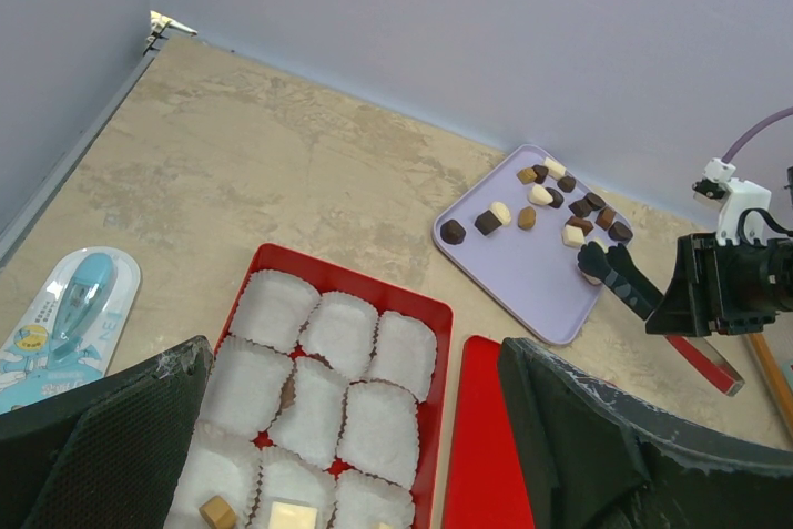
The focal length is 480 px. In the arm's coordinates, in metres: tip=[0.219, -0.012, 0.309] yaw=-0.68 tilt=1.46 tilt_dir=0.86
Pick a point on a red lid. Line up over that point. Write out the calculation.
Red lid: pixel (485, 495)
Going straight down, the gripper lands at: (265, 501)
Offset right in the image ≈ 0.200 m
Offset up in the image ≈ 0.019 m
Image right, in the arm's axes = (cos(yaw), sin(yaw)) = (cos(-0.68), sin(-0.68)) = (0.778, -0.629)
Image up, in the arm's axes = (-sin(yaw), cos(yaw)) = (0.629, 0.778)
Move = offset right · image right + offset up · image up = 0.200 · (0.778, -0.629) + 0.019 · (0.629, 0.778) = (0.168, -0.111) m
Goal = tip + move = (0.219, -0.012) + (0.168, -0.111) = (0.387, -0.123) m
Length of the move = √(0.168² + (-0.111)²) = 0.201 m
Already lined up (within 0.02 m)? 0.201 ≥ 0.02, so no
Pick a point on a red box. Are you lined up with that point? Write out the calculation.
Red box: pixel (328, 276)
Going straight down, the gripper lands at: (265, 501)
Offset right in the image ≈ 0.029 m
Offset up in the image ≈ 0.203 m
Image right, in the arm's axes = (cos(yaw), sin(yaw)) = (cos(-0.68), sin(-0.68)) = (0.778, -0.629)
Image up, in the arm's axes = (-sin(yaw), cos(yaw)) = (0.629, 0.778)
Move = offset right · image right + offset up · image up = 0.029 · (0.778, -0.629) + 0.203 · (0.629, 0.778) = (0.150, 0.140) m
Goal = tip + move = (0.219, -0.012) + (0.150, 0.140) = (0.369, 0.128) m
Length of the move = √(0.150² + 0.140²) = 0.205 m
Lined up (within 0.02 m)? 0.205 ≥ 0.02, so no
